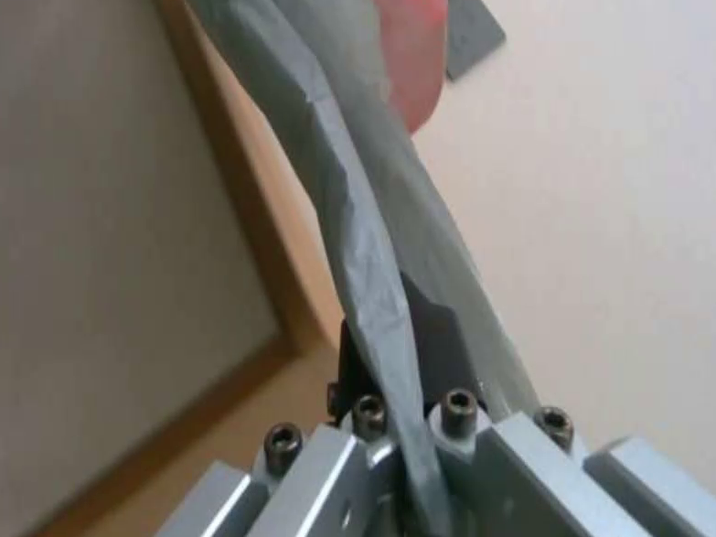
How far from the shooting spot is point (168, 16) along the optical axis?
9.22 inches

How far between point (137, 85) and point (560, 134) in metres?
0.48

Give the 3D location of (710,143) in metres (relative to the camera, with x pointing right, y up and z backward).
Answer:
(0.414, 0.110, -0.512)

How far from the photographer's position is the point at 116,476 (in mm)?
192

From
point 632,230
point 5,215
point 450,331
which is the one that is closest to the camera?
point 450,331

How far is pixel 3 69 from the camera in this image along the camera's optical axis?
24.9 cm

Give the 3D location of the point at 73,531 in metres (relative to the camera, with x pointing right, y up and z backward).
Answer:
(-0.122, -0.084, -0.191)

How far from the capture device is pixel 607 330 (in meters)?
0.48

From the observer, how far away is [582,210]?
0.52 metres

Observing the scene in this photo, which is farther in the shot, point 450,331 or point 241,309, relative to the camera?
point 241,309

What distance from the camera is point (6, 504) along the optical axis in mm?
194

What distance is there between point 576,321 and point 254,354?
0.41 meters

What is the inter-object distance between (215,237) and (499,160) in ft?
1.40

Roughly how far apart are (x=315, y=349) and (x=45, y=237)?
0.477 feet

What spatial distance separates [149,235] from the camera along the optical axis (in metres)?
0.21

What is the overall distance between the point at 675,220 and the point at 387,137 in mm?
498

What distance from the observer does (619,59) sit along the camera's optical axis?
55.2cm

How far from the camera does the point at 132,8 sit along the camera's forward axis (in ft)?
0.79

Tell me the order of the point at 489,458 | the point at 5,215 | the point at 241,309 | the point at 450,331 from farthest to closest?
the point at 5,215 → the point at 241,309 → the point at 450,331 → the point at 489,458

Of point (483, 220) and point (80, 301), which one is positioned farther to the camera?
point (483, 220)

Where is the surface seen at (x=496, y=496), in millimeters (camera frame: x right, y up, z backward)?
(25, -31, -81)

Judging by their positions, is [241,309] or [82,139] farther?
[82,139]

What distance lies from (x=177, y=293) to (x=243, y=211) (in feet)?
0.13
